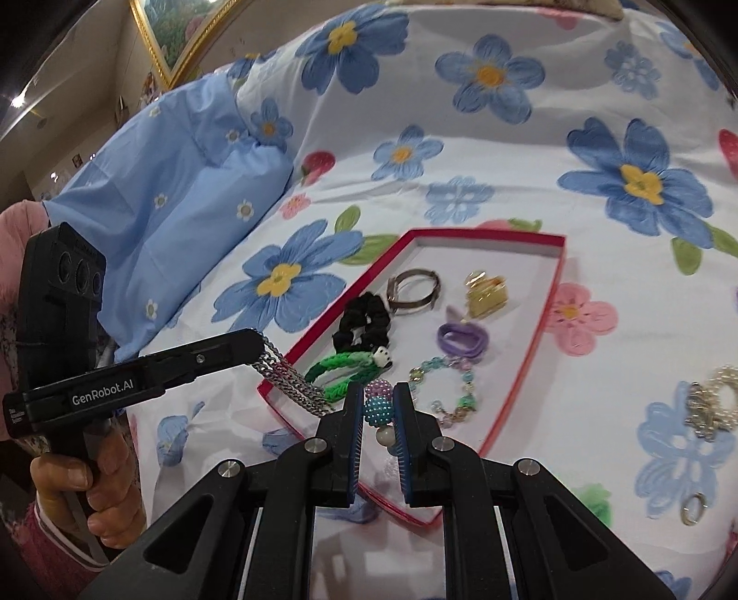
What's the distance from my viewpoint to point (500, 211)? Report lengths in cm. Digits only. 33.7
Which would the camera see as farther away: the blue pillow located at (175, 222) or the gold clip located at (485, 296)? blue pillow
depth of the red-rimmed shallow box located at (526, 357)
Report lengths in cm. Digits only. 17.1
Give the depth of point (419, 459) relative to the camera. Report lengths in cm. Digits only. 7.3
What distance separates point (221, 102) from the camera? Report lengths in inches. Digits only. 22.6
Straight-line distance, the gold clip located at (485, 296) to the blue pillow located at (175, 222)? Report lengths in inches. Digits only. 26.7
